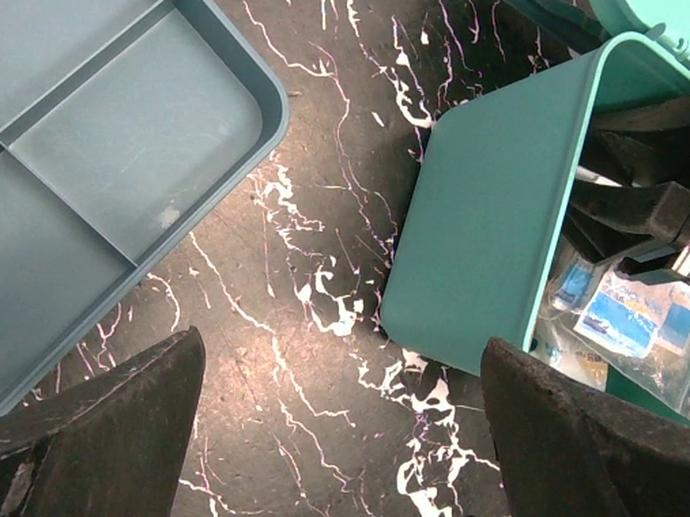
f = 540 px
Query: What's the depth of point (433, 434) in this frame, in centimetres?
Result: 33.2
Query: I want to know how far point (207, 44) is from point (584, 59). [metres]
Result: 0.172
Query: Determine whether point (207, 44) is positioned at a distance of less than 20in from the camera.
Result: yes
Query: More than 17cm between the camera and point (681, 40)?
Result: yes
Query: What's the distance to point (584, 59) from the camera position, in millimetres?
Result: 218
